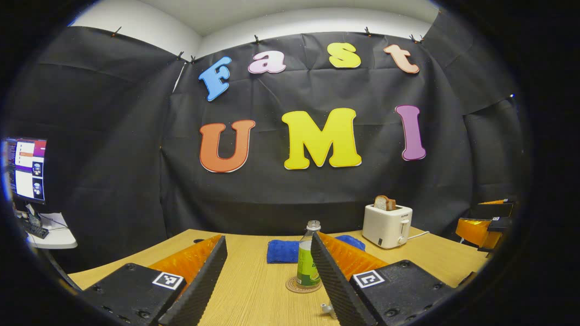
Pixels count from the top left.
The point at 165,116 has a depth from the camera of 0.754 meters.
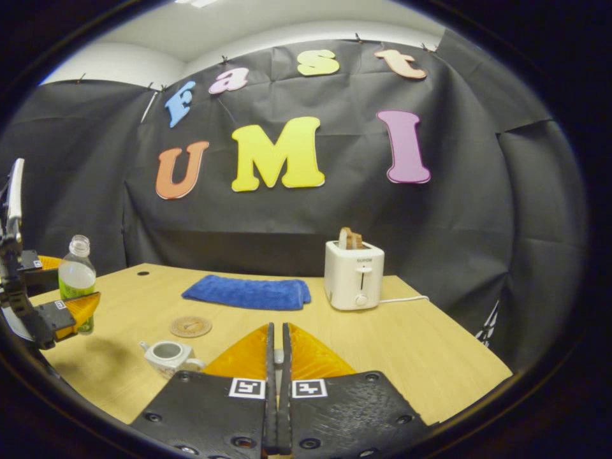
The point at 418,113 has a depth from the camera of 0.548 meters.
